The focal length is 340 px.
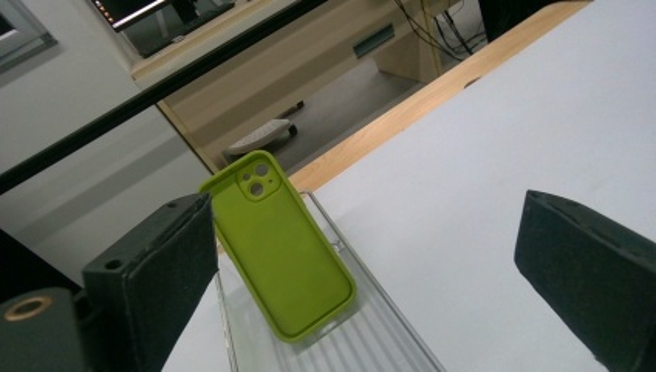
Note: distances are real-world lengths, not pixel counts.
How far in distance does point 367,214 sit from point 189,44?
3.744 ft

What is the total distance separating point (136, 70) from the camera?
118.8 centimetres

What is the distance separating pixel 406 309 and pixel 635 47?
391 millimetres

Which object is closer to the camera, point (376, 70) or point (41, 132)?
point (41, 132)

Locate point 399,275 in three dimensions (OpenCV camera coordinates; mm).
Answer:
(60, 76, 284)

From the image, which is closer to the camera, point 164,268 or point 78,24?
point 164,268

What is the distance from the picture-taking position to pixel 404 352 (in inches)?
9.24

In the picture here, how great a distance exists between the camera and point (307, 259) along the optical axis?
0.282 meters

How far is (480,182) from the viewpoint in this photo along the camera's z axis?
32.2 cm

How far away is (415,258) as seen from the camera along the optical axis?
11.42 inches

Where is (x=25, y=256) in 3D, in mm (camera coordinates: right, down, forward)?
(-932, 217, 1021)

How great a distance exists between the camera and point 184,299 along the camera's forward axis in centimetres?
7.8

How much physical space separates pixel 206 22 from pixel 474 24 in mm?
1376

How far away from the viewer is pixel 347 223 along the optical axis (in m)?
0.355

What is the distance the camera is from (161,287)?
2.69 inches

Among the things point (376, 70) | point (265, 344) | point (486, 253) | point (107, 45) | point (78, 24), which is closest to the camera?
point (486, 253)

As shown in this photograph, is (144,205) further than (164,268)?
Yes

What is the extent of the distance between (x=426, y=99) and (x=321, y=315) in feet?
1.212

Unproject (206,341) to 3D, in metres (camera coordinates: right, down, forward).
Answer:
(-0.116, 0.147, 0.315)

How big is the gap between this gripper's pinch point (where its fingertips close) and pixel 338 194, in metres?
0.283

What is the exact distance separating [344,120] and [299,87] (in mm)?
494

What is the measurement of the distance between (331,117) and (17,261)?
1.521m

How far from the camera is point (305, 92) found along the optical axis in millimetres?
1499

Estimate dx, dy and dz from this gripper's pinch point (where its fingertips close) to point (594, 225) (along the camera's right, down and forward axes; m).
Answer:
(0.039, 0.000, -0.053)

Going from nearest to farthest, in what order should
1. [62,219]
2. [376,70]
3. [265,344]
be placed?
1. [265,344]
2. [62,219]
3. [376,70]

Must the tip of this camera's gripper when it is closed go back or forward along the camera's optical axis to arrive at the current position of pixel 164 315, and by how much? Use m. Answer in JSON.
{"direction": "back", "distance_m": 0.043}

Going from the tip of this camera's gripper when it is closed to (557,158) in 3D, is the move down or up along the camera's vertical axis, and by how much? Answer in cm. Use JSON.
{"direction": "up", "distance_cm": 3.2}
